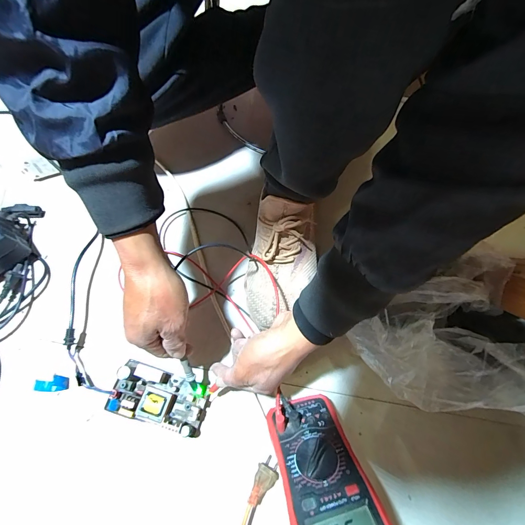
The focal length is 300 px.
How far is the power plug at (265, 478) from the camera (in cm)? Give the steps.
Edges: (271, 456), (254, 507)
Physical size: about 6.6 cm
Size in the image = sqrt((271 - 254)^2 + (507 - 456)^2) = 54 px
Depth = focal length * physical size / size in the image = 300 * 6.6 / 54 = 36.7 cm
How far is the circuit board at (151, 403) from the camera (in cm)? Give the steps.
Edges: (117, 373), (210, 404)
Physical size: about 13.1 cm
Size in the image = sqrt((210 - 117)^2 + (404 - 373)^2) = 98 px
Depth = focal length * physical size / size in the image = 300 * 13.1 / 98 = 40.1 cm
